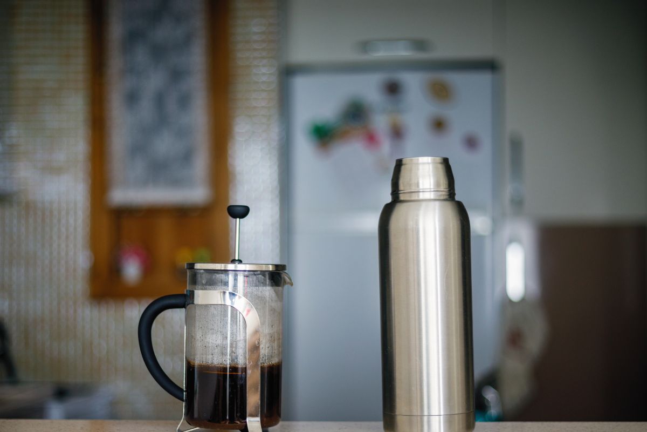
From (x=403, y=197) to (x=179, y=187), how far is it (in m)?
2.03

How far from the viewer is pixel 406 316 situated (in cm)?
58

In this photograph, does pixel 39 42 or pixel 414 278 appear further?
pixel 39 42

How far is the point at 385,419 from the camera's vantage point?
606 mm

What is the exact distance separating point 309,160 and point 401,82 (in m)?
0.48

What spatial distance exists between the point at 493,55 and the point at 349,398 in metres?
1.45

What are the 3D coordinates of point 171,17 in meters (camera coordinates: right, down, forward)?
(-0.61, -0.80, 2.55)

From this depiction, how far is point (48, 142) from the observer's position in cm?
254

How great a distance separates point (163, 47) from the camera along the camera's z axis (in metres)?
2.55

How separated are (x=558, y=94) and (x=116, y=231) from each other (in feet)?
6.05

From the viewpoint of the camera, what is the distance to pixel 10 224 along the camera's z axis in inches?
100.0

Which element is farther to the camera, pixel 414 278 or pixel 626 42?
pixel 626 42

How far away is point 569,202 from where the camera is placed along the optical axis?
2492 millimetres

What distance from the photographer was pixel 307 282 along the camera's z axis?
2.50 m

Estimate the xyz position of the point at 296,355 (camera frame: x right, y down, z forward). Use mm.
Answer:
(-106, 543, 2490)

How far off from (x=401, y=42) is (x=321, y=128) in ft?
1.52

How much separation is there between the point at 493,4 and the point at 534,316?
1.23 metres

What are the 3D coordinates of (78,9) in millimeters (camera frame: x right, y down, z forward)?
(-976, -822, 2539)

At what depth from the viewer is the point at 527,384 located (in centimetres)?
240

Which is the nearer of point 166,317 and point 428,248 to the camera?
point 428,248

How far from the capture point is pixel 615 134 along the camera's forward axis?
2506 mm
